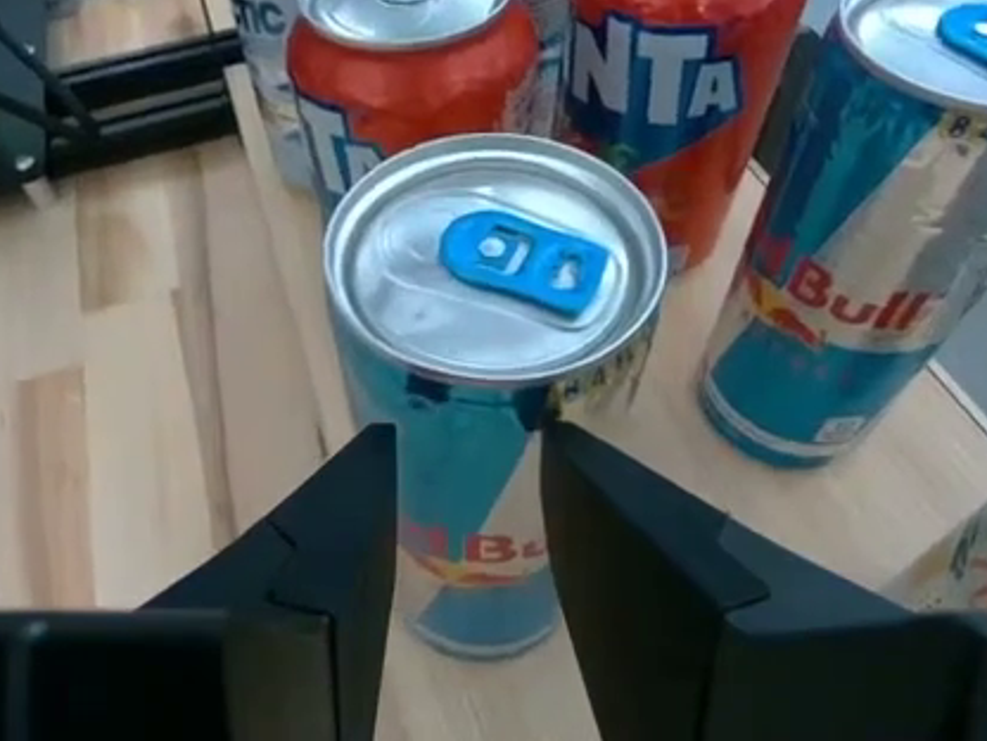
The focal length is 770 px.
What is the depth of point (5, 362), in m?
0.339
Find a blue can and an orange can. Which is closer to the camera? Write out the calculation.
Blue can: pixel (497, 267), depth ≈ 11.4 cm
Orange can: pixel (414, 39), depth ≈ 17.3 cm
Comparison: 11.4 < 17.3
Closer: blue can
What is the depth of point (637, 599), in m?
0.072
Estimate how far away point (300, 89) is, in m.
0.188
